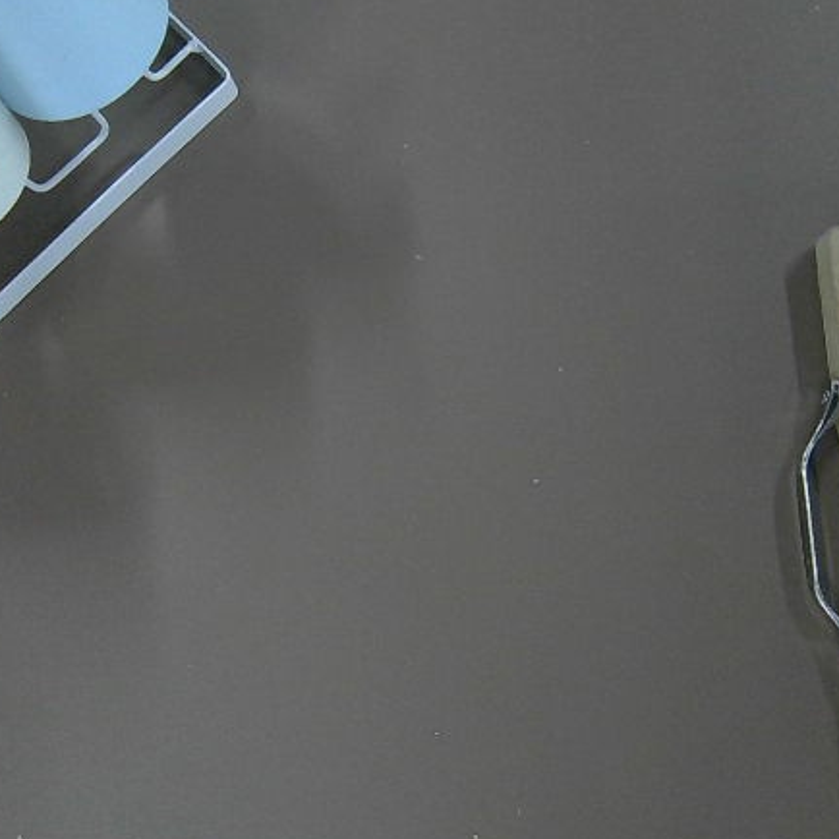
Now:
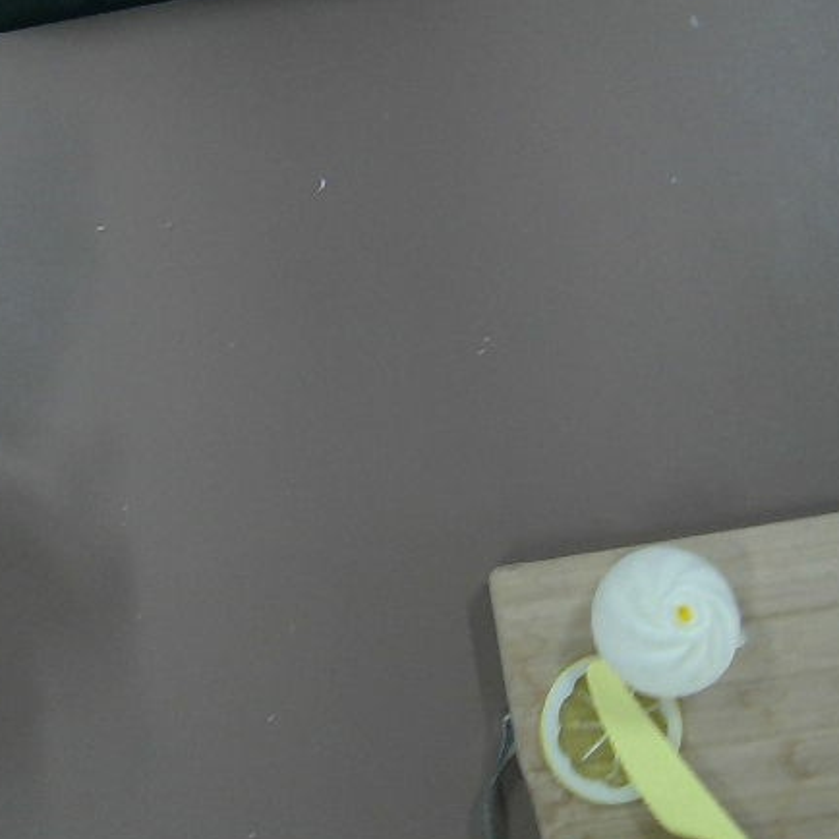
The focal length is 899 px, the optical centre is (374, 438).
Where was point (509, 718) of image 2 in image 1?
[837, 383]
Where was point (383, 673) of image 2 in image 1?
[688, 335]
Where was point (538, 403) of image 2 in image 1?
out of view
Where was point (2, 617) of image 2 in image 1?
[270, 249]
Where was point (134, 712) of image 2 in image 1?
[411, 354]
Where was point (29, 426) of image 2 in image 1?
[303, 54]
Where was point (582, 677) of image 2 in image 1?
out of view
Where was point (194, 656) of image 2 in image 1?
[478, 302]
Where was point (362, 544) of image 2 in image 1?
[671, 200]
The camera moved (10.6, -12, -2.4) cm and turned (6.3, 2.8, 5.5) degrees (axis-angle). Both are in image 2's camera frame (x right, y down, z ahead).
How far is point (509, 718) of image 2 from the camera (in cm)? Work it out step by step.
Match in image 1: (837, 383)
Lens distortion: small
With the camera's turn undone = (837, 383) rotated by (-6.3, -2.8, -5.5) degrees = (779, 441)
Disparity in y = 441 - 718 = -277 px
Pixels from centre = 441 - 438 = 3 px
Depth = (focal length · move down - pixels from centre · move ahead) / disparity = (899 · (-12) - 3 · (-2.4)) / (-277) = (-10788 - (-7.2)) / (-277) = -10780.8 / (-277) = 38.9 cm
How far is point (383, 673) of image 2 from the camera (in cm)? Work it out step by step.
Match in image 1: (688, 335)
Lens distortion: small
With the camera's turn undone = (688, 335) rotated by (-6.3, -2.8, -5.5) degrees = (631, 408)
Disparity in y = 408 - 673 = -265 px
Pixels from centre = 408 - 438 = -30 px
Depth = (focal length · move down - pixels from centre · move ahead) / disparity = (899 · (-12) - (-30) · (-2.4)) / (-265) = (-10788 - 72) / (-265) = -10860 / (-265) = 41.0 cm
